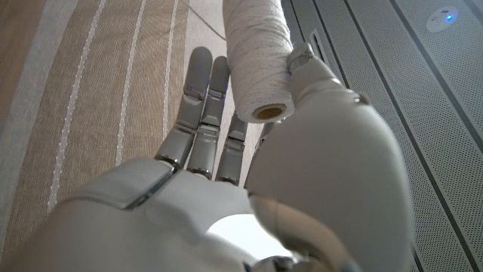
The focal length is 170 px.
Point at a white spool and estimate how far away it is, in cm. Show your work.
Pixel: (259, 44)
Edges: (228, 63), (286, 57)
Apparent span = √((286 - 228)² + (63 - 57)²) = 58 px
True span ≈ 4.2 cm
Depth = focal length × true span / apparent span = 170 × 4.2 / 58 = 12.3 cm
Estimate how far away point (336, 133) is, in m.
0.06
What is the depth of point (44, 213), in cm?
32.4
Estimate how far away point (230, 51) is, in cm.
12.6
